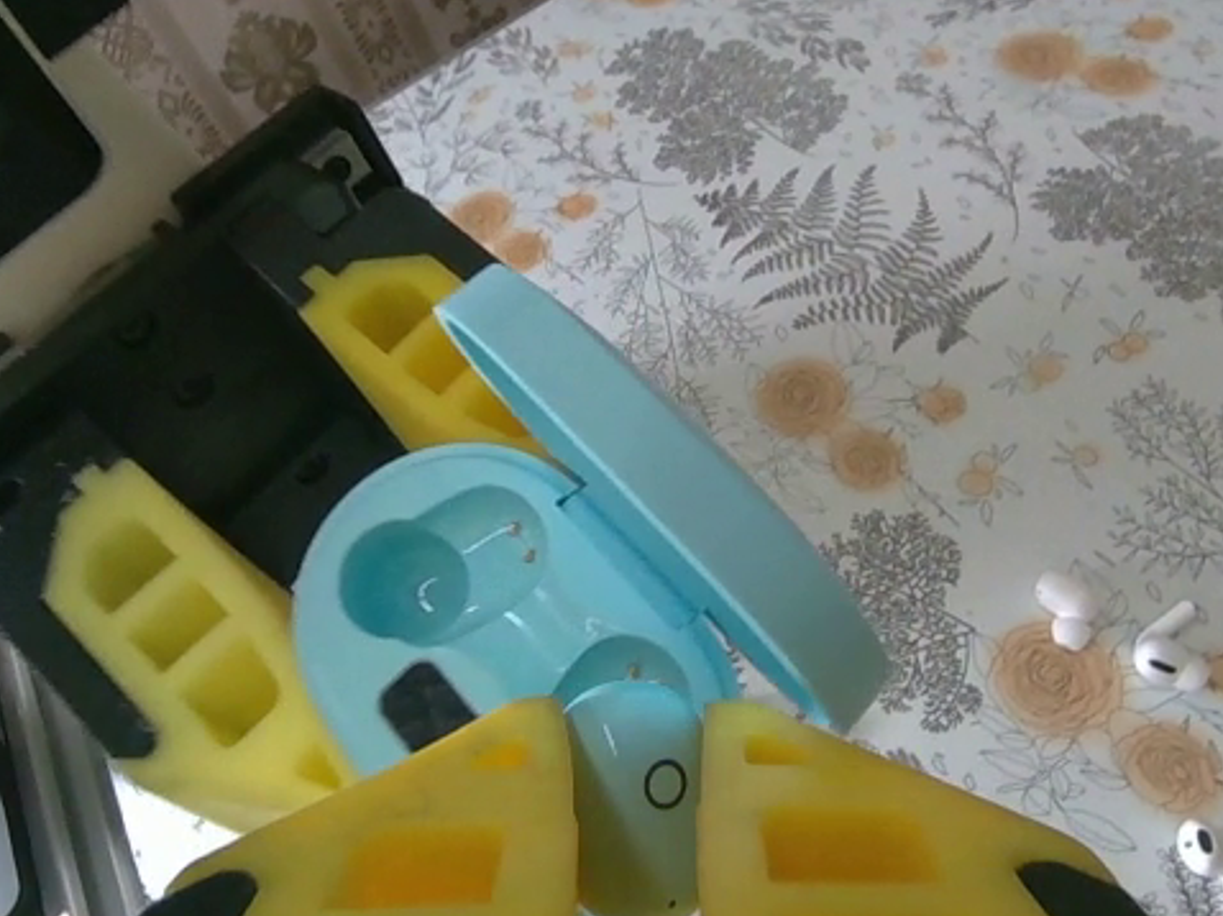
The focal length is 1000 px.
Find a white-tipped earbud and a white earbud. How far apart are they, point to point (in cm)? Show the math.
White-tipped earbud: pixel (1065, 594), depth ≈ 34.1 cm
White earbud: pixel (1203, 850), depth ≈ 29.4 cm
Difference across the image ≈ 6.9 cm
Depth difference = 34.1 - 29.4 = 4.7 cm
Distance = √(difference across the image² + depth difference²) = √(6.9² + 4.7²) = 8.3 cm
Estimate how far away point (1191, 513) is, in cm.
35.8
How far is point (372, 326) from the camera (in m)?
0.15
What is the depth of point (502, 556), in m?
0.12
